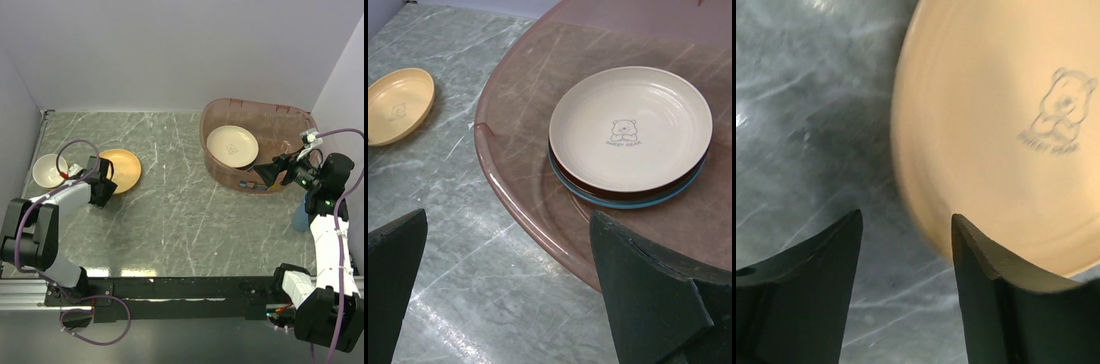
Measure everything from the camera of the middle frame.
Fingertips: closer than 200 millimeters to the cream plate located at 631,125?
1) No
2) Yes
1
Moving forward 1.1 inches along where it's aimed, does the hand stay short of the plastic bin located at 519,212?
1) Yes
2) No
1
